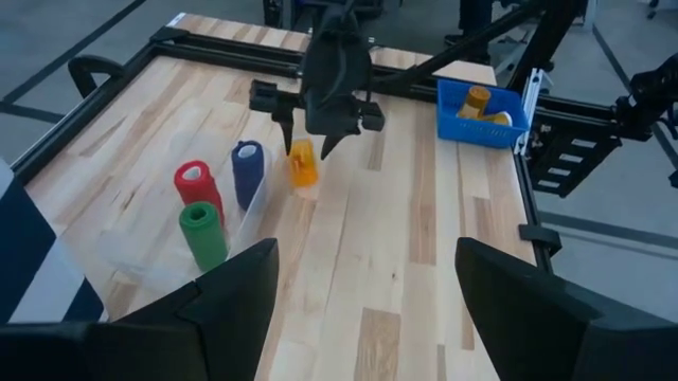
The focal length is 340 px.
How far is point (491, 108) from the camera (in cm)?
68.7
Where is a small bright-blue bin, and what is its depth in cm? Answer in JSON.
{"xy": [485, 133], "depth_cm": 63.0}
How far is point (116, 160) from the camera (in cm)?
53.3
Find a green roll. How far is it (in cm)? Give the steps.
Location: (198, 217)
Endpoints: (188, 242), (220, 229)
Size in pixels = √((220 - 188)² + (242 - 229)²) = 35 px
Physical size ≈ 3.5 cm
Depth = focal length · physical size / size in pixels = 340 · 3.5 / 35 = 34.0 cm
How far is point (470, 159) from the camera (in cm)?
62.6
